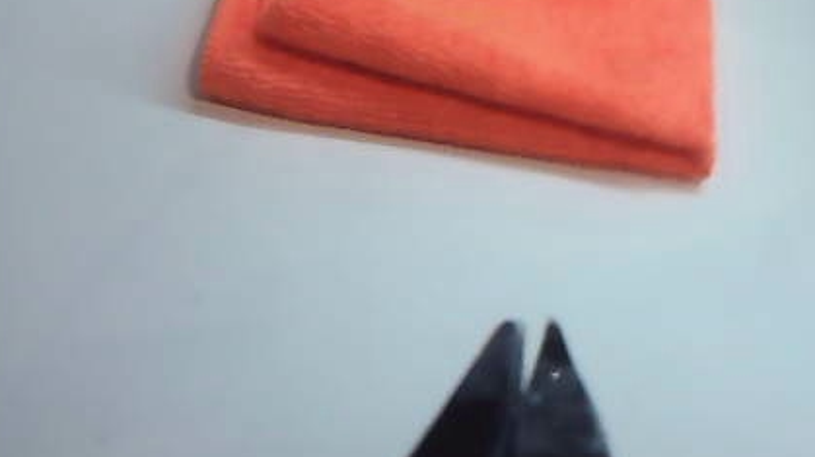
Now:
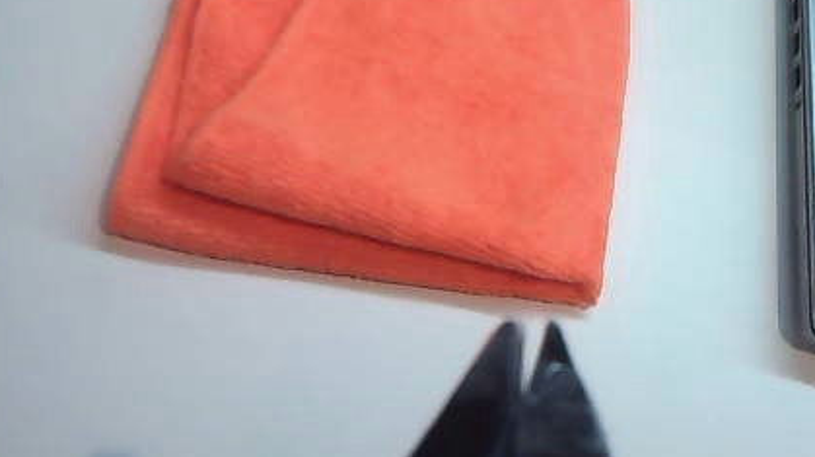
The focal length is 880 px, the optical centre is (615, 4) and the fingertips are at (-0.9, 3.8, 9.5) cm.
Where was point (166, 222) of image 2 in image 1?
[260, 77]
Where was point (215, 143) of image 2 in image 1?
out of view
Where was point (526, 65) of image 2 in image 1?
out of view
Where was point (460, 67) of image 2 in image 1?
out of view
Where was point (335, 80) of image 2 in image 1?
out of view
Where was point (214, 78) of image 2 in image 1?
out of view
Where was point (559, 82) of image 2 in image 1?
out of view
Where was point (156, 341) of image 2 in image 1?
[254, 194]
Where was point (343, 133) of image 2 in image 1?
[434, 7]
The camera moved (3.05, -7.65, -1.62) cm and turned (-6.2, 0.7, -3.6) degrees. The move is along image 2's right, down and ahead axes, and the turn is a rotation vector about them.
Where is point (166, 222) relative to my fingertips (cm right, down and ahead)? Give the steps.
In image 1: (260, 77)
Lens distortion: small
Without the rotation = (260, 77) rotated by (6.2, -0.7, 3.6) degrees = (247, -41)
Shift in y = -41 - 222 = -263 px
Pixels from centre = -41 - 4 = -45 px
Depth = (focal length * move down - pixels from centre * move ahead) / shift = (880 * (-7.65) - (-45) * (-1.62)) / (-263) = (-6732 - 72.9) / (-263) = -6804.9 / (-263) = 25.9 cm
Right of the camera = (x - centre x) * depth / focal length = (166 - 615) * 25.9 / 880 = -13.2 cm
Down from the camera = (y - centre y) * depth / focal length = (222 - 4) * 25.9 / 880 = 6.4 cm
Offset = (right, down, depth) - fingertips = (-13.2, 6.4, 25.9) - (-0.9, 3.8, 9.5) = (-12.3, 2.6, 16.4) cm
Between the fingers? no
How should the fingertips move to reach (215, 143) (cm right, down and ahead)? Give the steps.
In image 1: out of view, so can't triangulate
Estimated depth ≈ 26.2 cm
Right of the camera = (x - centre x) * depth / focal length = (215 - 615) * 26.2 / 880 = -11.9 cm
Down from the camera = (y - centre y) * depth / focal length = (143 - 4) * 26.2 / 880 = 4.1 cm
Offset = (right, down, depth) - fingertips = (-11.9, 4.1, 26.2) - (-0.9, 3.8, 9.5) = (-11.0, 0.3, 16.7) cm
Between the fingers? no
